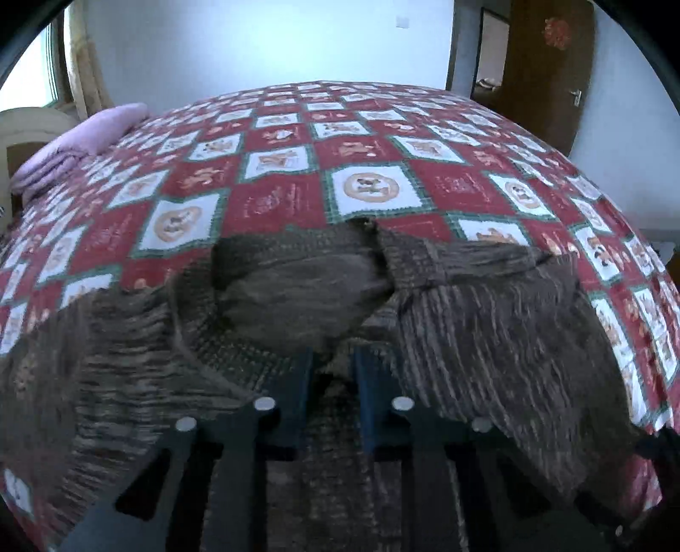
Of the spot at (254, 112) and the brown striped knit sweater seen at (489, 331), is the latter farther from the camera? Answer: No
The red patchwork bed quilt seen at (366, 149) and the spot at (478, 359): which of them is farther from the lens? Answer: It's the red patchwork bed quilt seen at (366, 149).
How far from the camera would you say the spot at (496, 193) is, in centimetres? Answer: 22.6 centimetres from the camera.
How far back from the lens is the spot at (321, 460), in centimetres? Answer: It's 9.5 centimetres away.
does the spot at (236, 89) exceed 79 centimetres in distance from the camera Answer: Yes
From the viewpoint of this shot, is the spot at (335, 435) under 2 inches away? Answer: No
